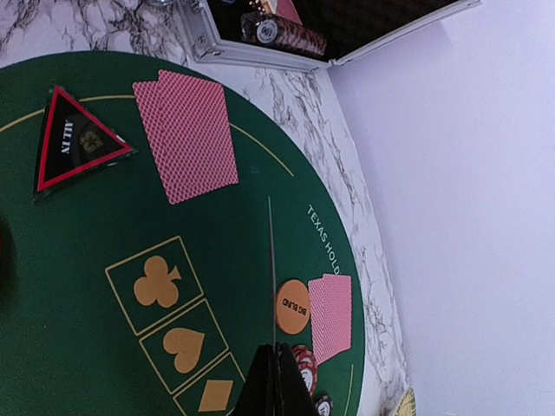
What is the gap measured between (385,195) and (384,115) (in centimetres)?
12.3

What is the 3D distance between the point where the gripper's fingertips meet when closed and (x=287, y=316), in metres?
0.156

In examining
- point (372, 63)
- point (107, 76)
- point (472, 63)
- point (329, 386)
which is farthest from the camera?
point (372, 63)

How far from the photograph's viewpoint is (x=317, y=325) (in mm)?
277

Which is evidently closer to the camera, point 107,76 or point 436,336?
point 107,76

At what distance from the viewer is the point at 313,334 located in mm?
270

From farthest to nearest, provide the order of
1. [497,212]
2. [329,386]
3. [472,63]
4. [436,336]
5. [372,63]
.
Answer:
[436,336] > [372,63] > [497,212] > [472,63] > [329,386]

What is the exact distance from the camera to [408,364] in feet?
1.572

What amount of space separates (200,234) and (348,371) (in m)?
0.251

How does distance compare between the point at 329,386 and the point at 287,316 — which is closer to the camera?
the point at 287,316

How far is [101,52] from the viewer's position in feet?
0.522

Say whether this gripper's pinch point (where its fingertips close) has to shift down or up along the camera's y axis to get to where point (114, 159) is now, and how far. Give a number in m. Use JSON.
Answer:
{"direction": "up", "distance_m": 0.078}

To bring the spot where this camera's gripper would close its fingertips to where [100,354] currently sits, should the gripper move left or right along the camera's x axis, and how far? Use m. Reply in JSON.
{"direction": "left", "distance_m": 0.093}

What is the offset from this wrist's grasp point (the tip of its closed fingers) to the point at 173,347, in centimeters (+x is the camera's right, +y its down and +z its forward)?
(-6.1, 3.5, 7.0)

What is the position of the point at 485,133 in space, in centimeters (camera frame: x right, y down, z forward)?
(28.7, -9.6, 32.1)

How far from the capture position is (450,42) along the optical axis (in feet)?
1.027

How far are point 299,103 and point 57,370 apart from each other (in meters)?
0.337

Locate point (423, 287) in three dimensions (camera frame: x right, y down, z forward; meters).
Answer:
(0.252, 0.134, 0.435)

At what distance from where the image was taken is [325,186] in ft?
1.108

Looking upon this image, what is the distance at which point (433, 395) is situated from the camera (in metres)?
0.456

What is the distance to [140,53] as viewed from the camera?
185 mm

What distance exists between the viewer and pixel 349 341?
0.320 metres

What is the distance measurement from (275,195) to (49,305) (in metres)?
0.198

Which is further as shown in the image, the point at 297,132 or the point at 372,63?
the point at 372,63

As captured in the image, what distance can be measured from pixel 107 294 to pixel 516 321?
20.84 inches

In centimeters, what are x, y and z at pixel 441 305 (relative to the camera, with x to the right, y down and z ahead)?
(28.2, 16.4, 41.9)

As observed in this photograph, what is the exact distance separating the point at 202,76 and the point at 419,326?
50.4cm
